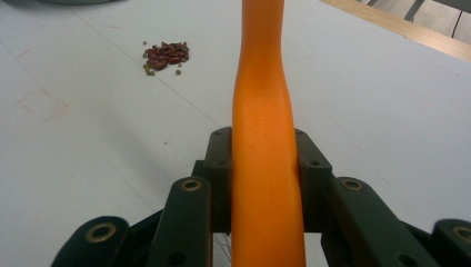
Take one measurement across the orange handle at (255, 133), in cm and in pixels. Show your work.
Real size ≈ 2.3 cm
Endpoints: (232, 134), (294, 132)
Apparent size = √((294 − 232)² + (134 − 132)²) = 62 px
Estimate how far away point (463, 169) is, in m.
0.221
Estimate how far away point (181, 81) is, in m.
0.263
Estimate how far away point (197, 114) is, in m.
0.238
